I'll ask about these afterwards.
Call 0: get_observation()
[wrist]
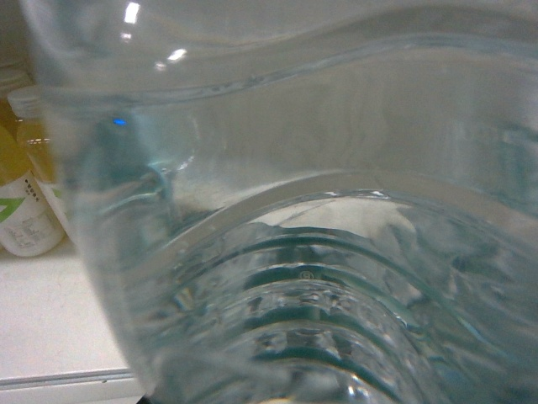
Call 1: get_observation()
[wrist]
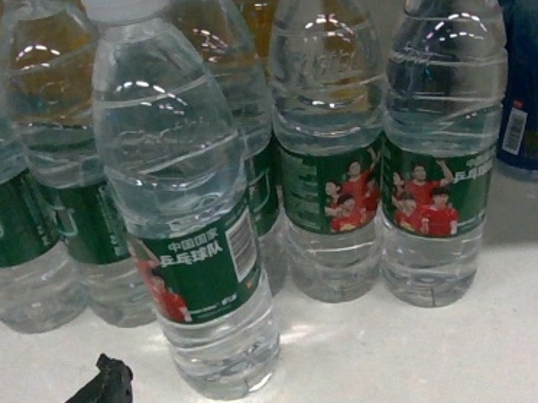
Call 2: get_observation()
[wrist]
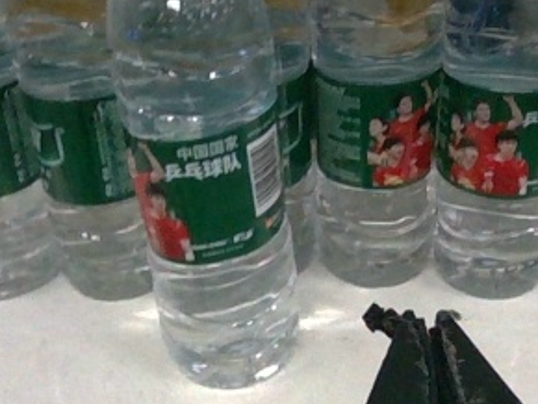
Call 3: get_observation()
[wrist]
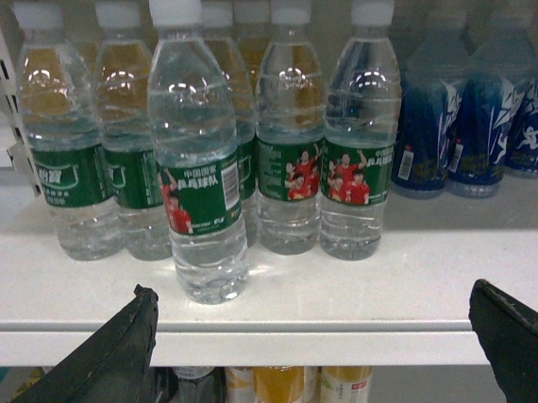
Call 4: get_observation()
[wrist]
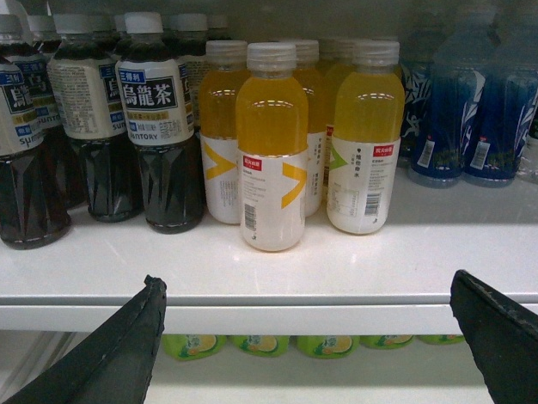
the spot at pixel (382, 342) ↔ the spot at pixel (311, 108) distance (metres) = 0.38
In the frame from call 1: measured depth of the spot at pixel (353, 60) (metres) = 0.29
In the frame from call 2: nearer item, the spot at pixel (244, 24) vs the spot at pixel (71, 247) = spot at pixel (244, 24)
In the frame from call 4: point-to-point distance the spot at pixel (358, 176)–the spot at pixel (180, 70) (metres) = 0.20
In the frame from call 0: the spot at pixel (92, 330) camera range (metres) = 0.32
